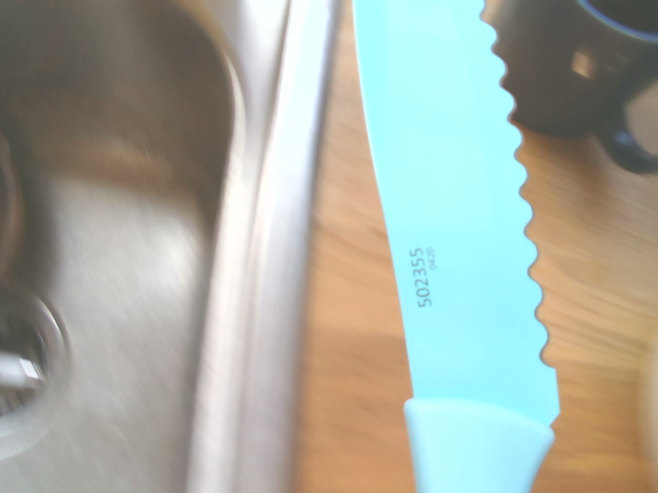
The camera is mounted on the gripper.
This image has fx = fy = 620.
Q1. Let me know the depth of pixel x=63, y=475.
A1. 27.0 cm.

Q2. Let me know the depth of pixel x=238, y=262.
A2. 29.6 cm.

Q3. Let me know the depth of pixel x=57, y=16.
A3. 31.1 cm.

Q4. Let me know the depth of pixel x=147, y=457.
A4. 27.5 cm.

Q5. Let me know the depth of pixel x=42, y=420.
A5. 27.4 cm.

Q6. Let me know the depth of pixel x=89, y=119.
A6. 30.3 cm.

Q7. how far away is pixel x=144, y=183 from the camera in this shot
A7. I'd say 30.0 cm.

